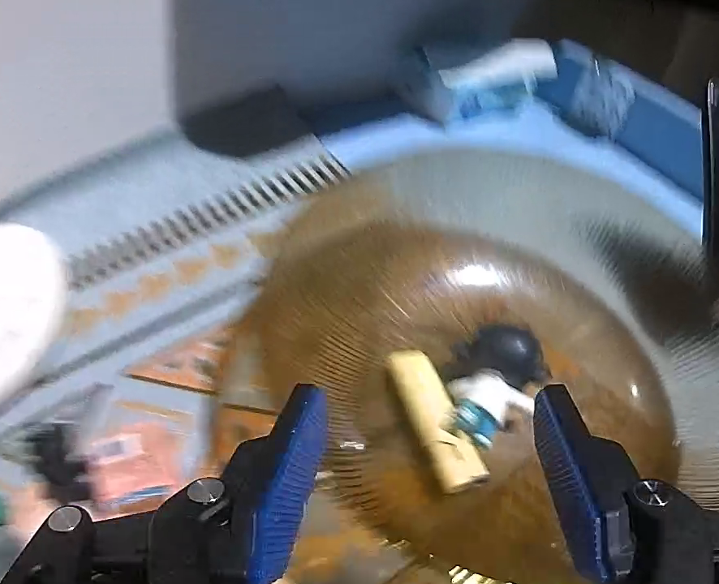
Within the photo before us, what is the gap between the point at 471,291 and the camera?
31.4 centimetres

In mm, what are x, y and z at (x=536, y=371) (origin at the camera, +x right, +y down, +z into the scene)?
(95, 44, 256)

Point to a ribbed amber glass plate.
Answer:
(691,294)

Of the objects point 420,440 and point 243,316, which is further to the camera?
point 243,316

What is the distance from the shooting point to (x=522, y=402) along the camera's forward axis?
0.812ft

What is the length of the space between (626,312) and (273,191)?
0.898 feet

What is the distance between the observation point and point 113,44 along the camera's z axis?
304mm

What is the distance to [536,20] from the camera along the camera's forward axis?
563 millimetres

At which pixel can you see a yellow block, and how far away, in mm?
[432,416], 240 mm

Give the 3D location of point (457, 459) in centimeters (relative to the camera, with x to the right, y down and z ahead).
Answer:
(4.5, 8.0, 22.4)

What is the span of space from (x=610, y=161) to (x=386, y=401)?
383mm

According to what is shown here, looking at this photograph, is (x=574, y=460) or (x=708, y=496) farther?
(x=708, y=496)

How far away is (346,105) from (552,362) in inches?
12.92

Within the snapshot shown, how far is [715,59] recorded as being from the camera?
3.704 ft

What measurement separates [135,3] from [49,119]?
107mm

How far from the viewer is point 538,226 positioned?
329mm

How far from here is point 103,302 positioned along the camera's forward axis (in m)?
0.289

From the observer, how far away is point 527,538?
20.7 cm

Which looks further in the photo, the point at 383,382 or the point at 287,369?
the point at 383,382
